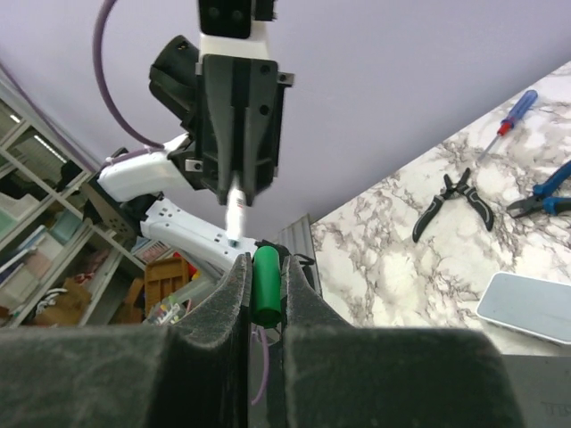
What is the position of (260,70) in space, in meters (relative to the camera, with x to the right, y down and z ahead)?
(-0.021, -0.111, 0.265)

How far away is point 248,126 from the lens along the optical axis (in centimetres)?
24.8

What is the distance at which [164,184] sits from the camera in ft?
1.599

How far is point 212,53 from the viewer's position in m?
0.270

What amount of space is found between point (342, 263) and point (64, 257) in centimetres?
235.8

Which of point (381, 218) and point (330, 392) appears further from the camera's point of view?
point (381, 218)

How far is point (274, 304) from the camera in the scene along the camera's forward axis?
111 millimetres

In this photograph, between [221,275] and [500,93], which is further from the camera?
[221,275]

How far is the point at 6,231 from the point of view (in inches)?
84.86

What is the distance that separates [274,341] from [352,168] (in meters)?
0.427

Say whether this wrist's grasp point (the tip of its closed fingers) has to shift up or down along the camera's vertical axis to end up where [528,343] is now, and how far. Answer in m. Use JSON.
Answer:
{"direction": "down", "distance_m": 0.120}

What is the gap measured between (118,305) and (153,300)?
1.433 feet

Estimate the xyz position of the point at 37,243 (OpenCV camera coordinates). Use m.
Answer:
(-1.634, 0.178, 2.247)

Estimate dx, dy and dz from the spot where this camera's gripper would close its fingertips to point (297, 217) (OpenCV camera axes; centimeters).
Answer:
(2.9, -1.8, 73.6)

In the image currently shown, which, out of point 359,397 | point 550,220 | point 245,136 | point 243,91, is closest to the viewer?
point 359,397

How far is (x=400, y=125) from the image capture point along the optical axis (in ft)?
2.526

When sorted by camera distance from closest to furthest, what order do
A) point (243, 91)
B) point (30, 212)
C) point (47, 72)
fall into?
1. point (243, 91)
2. point (47, 72)
3. point (30, 212)

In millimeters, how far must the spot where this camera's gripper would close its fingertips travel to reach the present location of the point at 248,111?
146

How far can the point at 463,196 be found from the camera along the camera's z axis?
1.949ft

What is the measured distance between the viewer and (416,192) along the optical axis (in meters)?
0.686

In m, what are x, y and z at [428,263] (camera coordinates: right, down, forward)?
(0.218, 0.073, 0.541)

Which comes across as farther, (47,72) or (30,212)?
(30,212)

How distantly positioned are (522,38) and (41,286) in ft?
8.302

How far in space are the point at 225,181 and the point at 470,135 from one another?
641mm

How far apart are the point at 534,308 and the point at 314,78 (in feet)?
1.818

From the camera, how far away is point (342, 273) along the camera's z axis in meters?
0.654

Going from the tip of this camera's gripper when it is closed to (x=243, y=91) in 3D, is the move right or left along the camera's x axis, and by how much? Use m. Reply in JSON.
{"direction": "left", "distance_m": 0.029}
